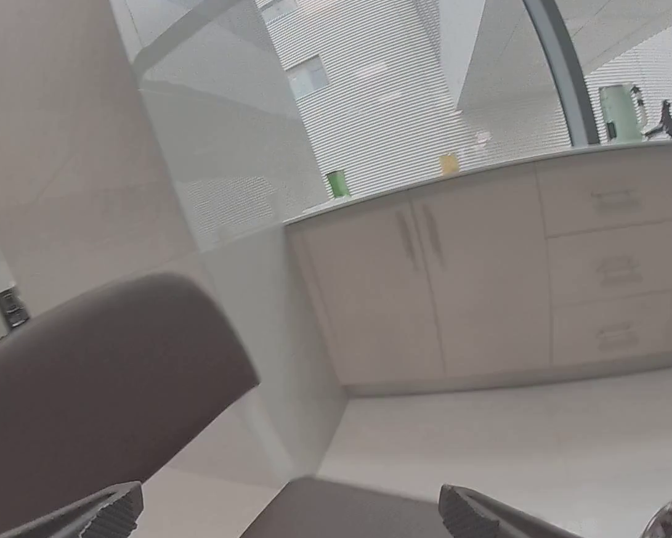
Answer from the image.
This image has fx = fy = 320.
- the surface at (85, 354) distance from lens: 0.235 meters.
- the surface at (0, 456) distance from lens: 0.140 meters.
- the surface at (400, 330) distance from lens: 1.095 meters.
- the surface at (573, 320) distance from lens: 0.915 meters.
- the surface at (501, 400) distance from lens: 1.042 meters.
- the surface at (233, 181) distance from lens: 0.847 meters.
